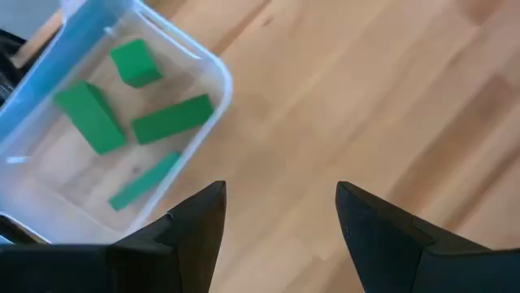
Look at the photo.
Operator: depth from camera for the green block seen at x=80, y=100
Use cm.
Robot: 24 cm
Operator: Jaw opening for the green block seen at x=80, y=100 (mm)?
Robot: 34 mm
